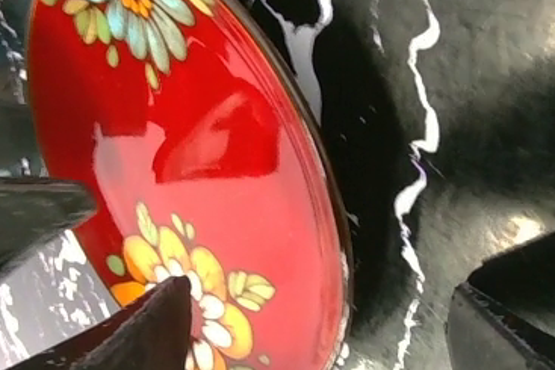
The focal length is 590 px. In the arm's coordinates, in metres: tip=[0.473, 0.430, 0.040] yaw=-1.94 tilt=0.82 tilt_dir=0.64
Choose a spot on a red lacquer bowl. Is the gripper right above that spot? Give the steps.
Red lacquer bowl: pixel (168, 106)
Going straight down, the gripper lands at: (331, 275)
Gap right in the picture ≈ -0.076 m
Gap up in the picture ≈ 0.028 m
Picture right, in the arm's axes = (cos(yaw), sin(yaw)) = (cos(-1.94), sin(-1.94)) = (-0.361, -0.933)
Picture up, in the arm's axes = (-sin(yaw), cos(yaw)) = (0.933, -0.361)
Move = gap right × picture right + gap up × picture up = -0.076 × (-0.361, -0.933) + 0.028 × (0.933, -0.361) = (0.054, 0.061) m
Goal = tip + move = (0.473, 0.430) + (0.054, 0.061) = (0.527, 0.491) m
Distance to move = √(0.054² + 0.061²) = 0.081 m
Lined up (within 0.02 m)? 0.081 ≥ 0.02, so no
